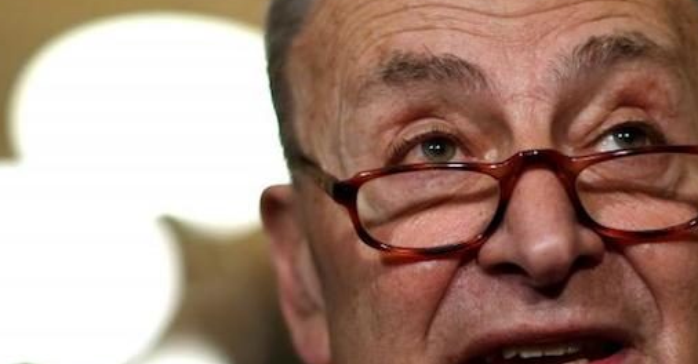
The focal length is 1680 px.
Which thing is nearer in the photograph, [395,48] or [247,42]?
[395,48]

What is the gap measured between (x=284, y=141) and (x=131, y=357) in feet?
3.89

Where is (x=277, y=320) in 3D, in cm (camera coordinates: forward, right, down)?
(303, -13, 25)

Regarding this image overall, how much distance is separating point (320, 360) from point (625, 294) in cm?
44

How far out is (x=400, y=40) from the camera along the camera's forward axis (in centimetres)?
172

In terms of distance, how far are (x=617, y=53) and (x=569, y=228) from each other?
0.22 meters

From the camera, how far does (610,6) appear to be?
5.62ft

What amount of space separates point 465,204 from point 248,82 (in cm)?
146

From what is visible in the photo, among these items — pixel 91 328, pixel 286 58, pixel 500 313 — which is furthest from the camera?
pixel 91 328

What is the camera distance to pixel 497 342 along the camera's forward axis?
1.60 meters

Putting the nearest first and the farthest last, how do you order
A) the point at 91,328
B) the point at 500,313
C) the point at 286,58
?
the point at 500,313
the point at 286,58
the point at 91,328

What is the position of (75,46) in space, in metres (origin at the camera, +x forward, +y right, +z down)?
(3.09, -0.49, -0.24)

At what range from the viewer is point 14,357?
2975 mm

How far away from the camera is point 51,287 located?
9.81ft

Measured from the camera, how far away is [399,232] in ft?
5.52

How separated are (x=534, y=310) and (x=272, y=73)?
1.73ft

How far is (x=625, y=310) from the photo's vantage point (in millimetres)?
1602

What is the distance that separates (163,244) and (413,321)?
1.45 m

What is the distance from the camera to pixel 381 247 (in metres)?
1.66

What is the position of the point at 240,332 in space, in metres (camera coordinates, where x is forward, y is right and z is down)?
(3.01, -0.19, 0.27)

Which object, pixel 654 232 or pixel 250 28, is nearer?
pixel 654 232

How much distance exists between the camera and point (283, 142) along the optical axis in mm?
1932
